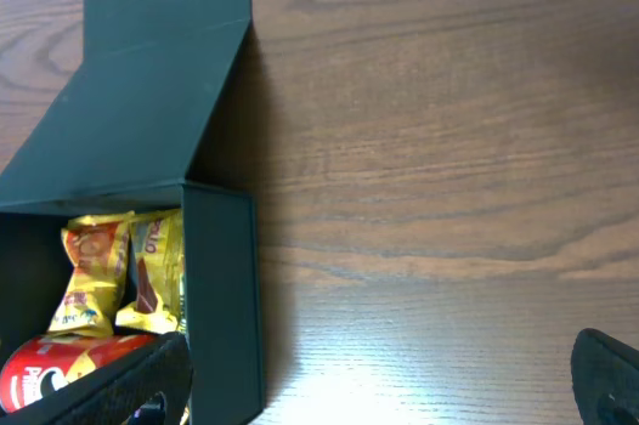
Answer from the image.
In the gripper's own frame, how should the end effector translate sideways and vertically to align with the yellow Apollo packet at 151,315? To center the yellow Apollo packet at 151,315 on the tool axis, the gripper moves 18 centimeters to the left and 13 centimeters down.
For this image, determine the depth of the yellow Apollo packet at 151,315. About 31 centimeters from the camera.
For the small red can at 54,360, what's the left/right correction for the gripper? For the small red can at 54,360: 25 centimeters to the left.
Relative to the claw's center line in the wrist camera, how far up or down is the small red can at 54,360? That's 15 centimeters down, gripper frame.
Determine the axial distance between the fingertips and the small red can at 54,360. Estimated 15 centimeters.
